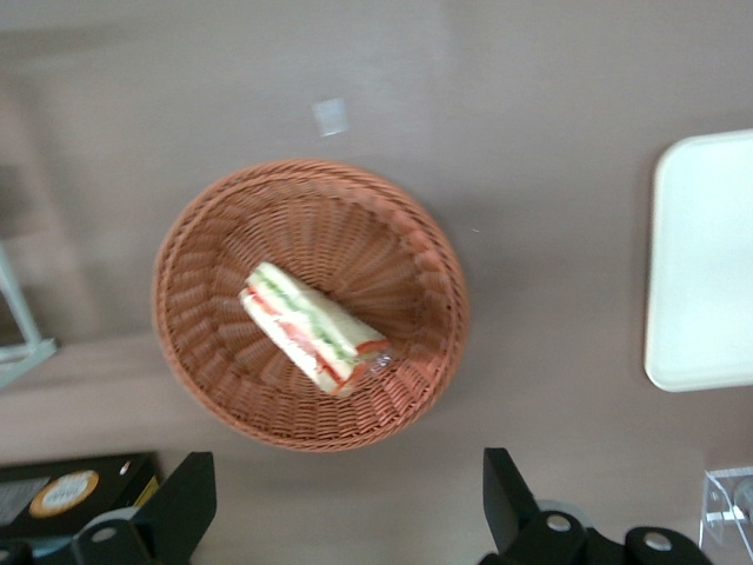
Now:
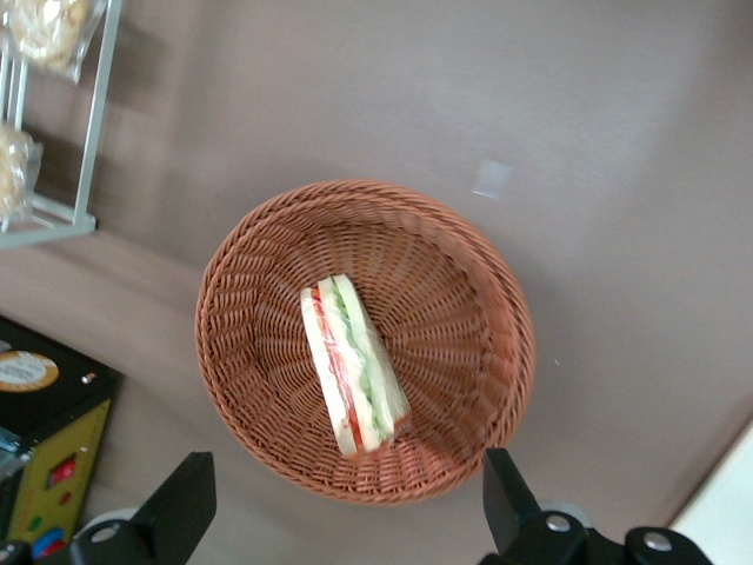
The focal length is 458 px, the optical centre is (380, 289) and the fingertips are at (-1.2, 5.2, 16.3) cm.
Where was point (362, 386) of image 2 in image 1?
[317, 334]
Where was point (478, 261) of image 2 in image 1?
[351, 186]
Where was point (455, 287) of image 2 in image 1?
[356, 219]
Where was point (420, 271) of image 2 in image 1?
[321, 223]
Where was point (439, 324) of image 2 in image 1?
[363, 256]
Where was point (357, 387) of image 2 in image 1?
[313, 338]
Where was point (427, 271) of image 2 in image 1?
[326, 219]
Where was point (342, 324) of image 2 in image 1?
[280, 299]
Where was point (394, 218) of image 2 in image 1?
[273, 193]
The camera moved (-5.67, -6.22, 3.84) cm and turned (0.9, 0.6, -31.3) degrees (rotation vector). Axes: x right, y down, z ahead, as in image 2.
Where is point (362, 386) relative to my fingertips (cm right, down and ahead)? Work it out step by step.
Same point in image 1: (317, 334)
Lens distortion: small
With the camera's turn undone = (317, 334) rotated by (-0.9, -0.6, 31.3) degrees = (296, 300)
Shift in y = 300 − 386 = -86 px
Pixels from centre = 300 − 289 = 11 px
Depth = (focal length × move down − pixels from centre × move ahead) ÷ shift = (458 × (-6.22) − 11 × 3.84) ÷ (-86) = (-2848.76 − 42.24) ÷ (-86) = -2891 ÷ (-86) = 33.6 cm
Right of the camera = (x − centre x) × depth ÷ focal length = (362 − 380) × 33.6 ÷ 458 = -1.3 cm
Down from the camera = (y − centre y) × depth ÷ focal length = (386 − 289) × 33.6 ÷ 458 = 7.1 cm
Offset = (right, down, depth) − fingertips = (-1.3, 7.1, 33.6) − (-1.2, 5.2, 16.3) = (-0.1, 1.9, 17.3) cm
Between the fingers? no
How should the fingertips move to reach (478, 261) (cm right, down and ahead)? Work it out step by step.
Same point in image 1: (351, 186)
Lens distortion: small
With the camera's turn undone = (351, 186) rotated by (-0.9, -0.6, 31.3) degrees = (402, 192)
Shift in x = 402 − 478 = -76 px
Pixels from centre = 402 − 380 = 22 px
Depth = (focal length × move right − pixels from centre × move ahead) ÷ shift = (458 × (-5.67) − 22 × 3.84) ÷ (-76) = (-2596.86 − 84.48) ÷ (-76) = -2681.34 ÷ (-76) = 35.3 cm
Right of the camera = (x − centre x) × depth ÷ focal length = (478 − 380) × 35.3 ÷ 458 = 7.6 cm
Down from the camera = (y − centre y) × depth ÷ focal length = (261 − 289) × 35.3 ÷ 458 = -2.2 cm
Offset = (right, down, depth) − fingertips = (7.6, -2.2, 35.3) − (-1.2, 5.2, 16.3) = (8.8, -7.4, 19.0) cm
Between the fingers? no
